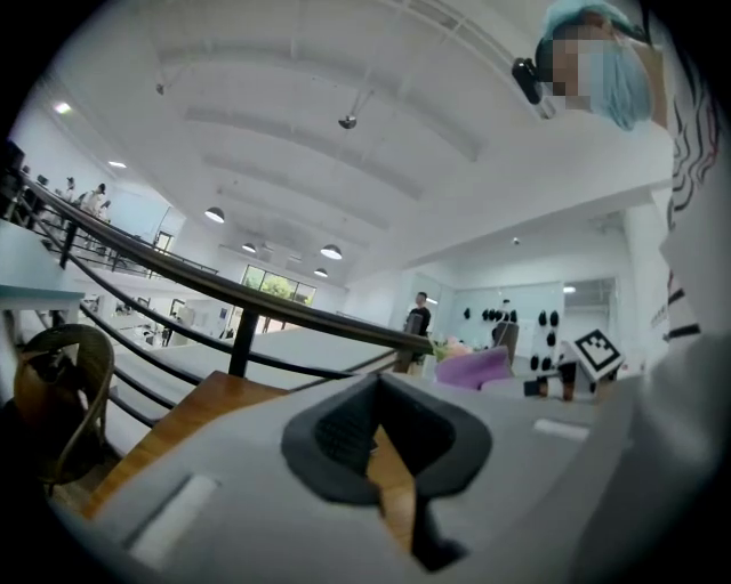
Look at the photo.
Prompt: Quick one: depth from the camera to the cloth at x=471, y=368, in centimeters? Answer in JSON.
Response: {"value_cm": 21.9}

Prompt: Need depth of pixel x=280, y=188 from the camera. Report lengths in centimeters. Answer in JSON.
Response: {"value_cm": 415.8}

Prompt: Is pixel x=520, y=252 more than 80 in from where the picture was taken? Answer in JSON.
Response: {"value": true}

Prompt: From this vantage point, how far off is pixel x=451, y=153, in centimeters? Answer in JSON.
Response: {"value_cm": 234.5}

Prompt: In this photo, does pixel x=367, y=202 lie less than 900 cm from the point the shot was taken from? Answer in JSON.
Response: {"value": true}

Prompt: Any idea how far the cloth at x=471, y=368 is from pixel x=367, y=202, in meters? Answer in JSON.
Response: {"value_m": 4.760}

